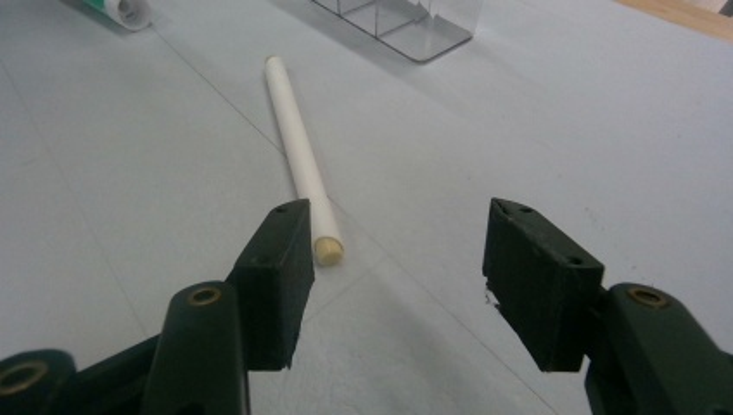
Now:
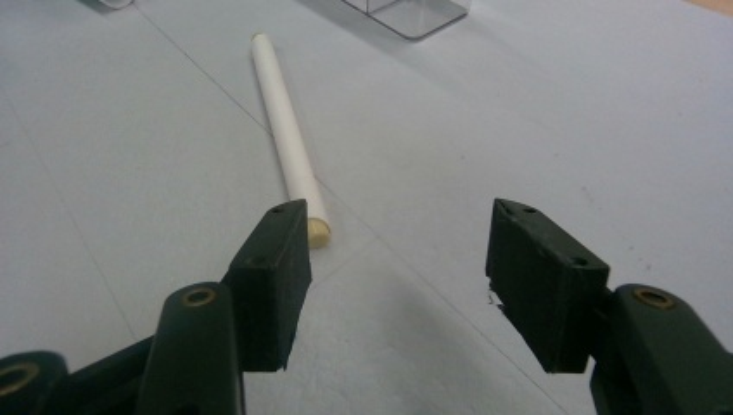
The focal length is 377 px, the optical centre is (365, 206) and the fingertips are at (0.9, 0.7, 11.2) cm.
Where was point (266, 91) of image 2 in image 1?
[280, 112]
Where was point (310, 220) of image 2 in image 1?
[323, 239]
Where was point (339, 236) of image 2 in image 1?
[351, 254]
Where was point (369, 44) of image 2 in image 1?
[377, 66]
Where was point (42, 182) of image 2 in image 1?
[64, 199]
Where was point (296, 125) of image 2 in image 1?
[309, 145]
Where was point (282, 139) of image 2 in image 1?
[296, 159]
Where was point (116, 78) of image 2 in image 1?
[134, 98]
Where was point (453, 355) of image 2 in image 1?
[462, 371]
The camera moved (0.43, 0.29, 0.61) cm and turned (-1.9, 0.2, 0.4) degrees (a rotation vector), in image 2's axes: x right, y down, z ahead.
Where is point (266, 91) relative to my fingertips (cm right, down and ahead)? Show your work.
Match in image 1: (280, 112)
Lens distortion: small
With the camera's turn undone = (280, 112) rotated by (1.9, -0.2, -0.4) degrees = (277, 99)
Disparity in x = 277 - 266 = 11 px
Pixels from centre = 277 - 365 = -88 px
Depth = (focal length * move right - pixels from centre * move ahead) / disparity = (377 * 0.43 - (-88) * 0.61) / 11 = (162.11 - (-53.68)) / 11 = 215.79 / 11 = 19.6 cm
Right of the camera = (x - centre x) * depth / focal length = (266 - 365) * 19.6 / 377 = -5.1 cm
Down from the camera = (y - centre y) * depth / focal length = (91 - 206) * 19.6 / 377 = -6.0 cm
From the fingertips = (right, down, depth) - fingertips = (-5.1, -6.0, 19.6) - (0.9, 0.7, 11.2) = (-6.0, -6.7, 8.4) cm
Between the fingers? no
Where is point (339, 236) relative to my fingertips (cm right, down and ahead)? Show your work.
Match in image 1: (351, 254)
Lens distortion: small
With the camera's turn undone = (351, 254) rotated by (1.9, -0.2, -0.4) degrees = (350, 241)
Disparity in x = 350 - 339 = 11 px
Pixels from centre = 350 - 365 = -15 px
Depth = (focal length * move right - pixels from centre * move ahead) / disparity = (377 * 0.43 - (-15) * 0.61) / 11 = (162.11 - (-9.15)) / 11 = 171.26 / 11 = 15.6 cm
Right of the camera = (x - centre x) * depth / focal length = (339 - 365) * 15.6 / 377 = -1.1 cm
Down from the camera = (y - centre y) * depth / focal length = (236 - 206) * 15.6 / 377 = 1.2 cm
From the fingertips = (right, down, depth) - fingertips = (-1.1, 1.2, 15.6) - (0.9, 0.7, 11.2) = (-2.0, 0.5, 4.4) cm
Between the fingers? no
